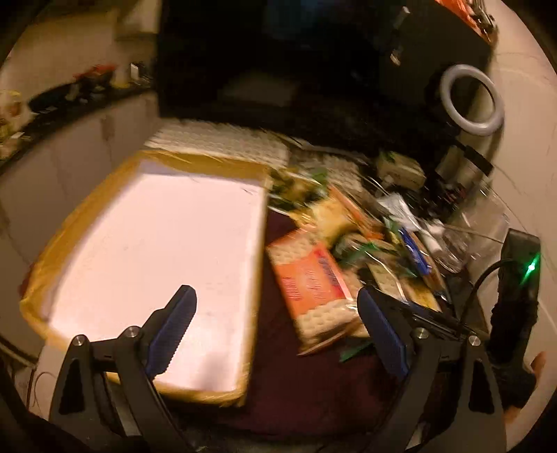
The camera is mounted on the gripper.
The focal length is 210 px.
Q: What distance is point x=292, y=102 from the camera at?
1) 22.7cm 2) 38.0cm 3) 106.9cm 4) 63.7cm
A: 2
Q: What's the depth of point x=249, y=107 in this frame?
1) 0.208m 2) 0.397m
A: 2
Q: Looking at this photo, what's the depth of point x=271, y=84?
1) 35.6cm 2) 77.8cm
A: 1
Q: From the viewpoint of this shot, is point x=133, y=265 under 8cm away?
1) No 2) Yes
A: 1
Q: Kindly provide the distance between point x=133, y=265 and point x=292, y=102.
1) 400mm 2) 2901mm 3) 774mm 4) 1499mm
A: 1
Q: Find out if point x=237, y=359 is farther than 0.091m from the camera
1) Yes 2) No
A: 1
